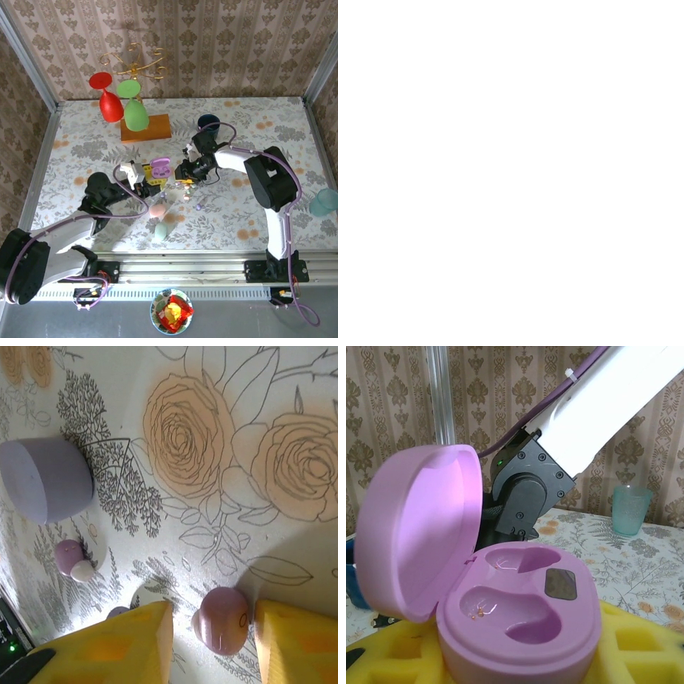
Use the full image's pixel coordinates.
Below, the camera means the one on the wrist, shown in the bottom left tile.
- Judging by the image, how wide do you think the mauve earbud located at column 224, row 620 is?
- 17 mm
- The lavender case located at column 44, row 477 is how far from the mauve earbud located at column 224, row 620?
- 93 mm
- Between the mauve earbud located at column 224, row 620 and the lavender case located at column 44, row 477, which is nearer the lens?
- The mauve earbud
